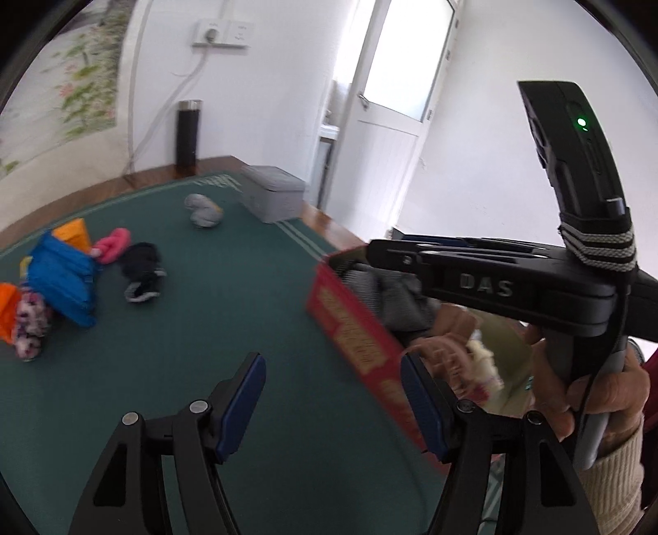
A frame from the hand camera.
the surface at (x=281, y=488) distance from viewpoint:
14 cm
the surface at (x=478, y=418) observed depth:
6 cm
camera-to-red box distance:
22 cm
